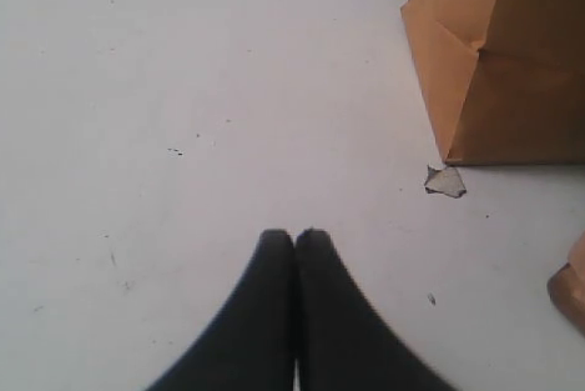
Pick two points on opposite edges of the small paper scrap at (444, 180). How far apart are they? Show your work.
Real size ≈ 2.0 cm
Opposite edges: (425, 177), (464, 184)
Apparent size = √((464 - 425)² + (184 - 177)²) = 40 px
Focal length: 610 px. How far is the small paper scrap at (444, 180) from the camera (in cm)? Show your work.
Distance = focal length · real size / apparent size = 610 · 2.0 / 40 = 30.5 cm
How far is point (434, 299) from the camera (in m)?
0.26
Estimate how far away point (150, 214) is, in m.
0.29
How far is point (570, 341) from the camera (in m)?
0.25
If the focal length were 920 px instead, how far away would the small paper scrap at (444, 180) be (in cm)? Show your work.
Distance = focal length · real size / apparent size = 920 · 2.0 / 40 = 46.0 cm
